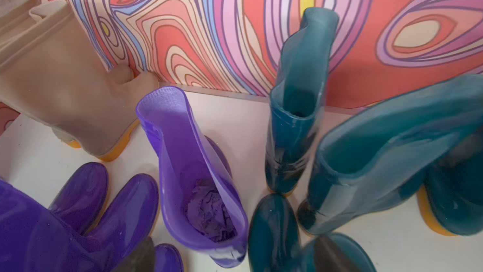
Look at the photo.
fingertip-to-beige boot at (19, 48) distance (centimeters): 37
